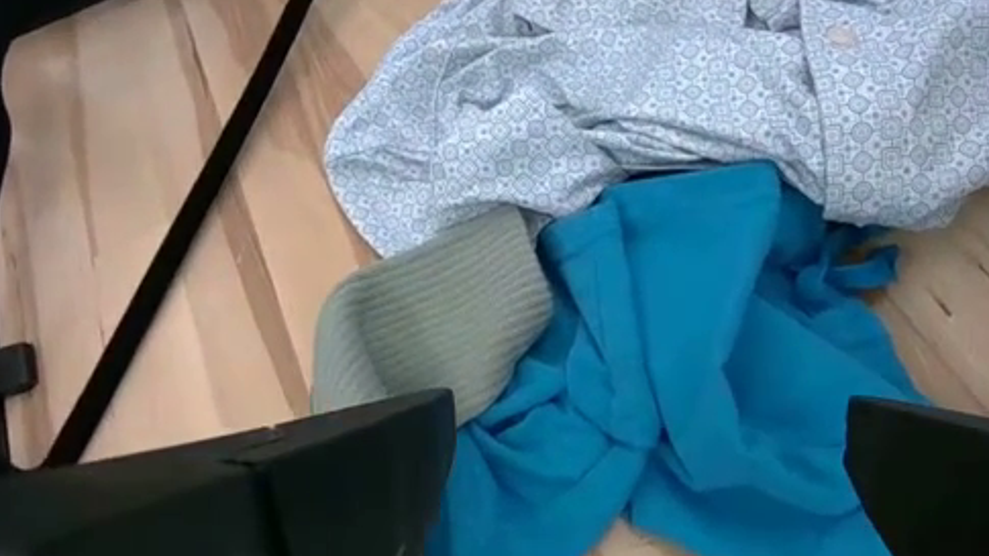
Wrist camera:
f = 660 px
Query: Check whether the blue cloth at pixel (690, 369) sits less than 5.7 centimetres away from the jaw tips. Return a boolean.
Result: False
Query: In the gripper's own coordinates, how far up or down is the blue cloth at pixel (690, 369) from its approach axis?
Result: Down 4.8 centimetres
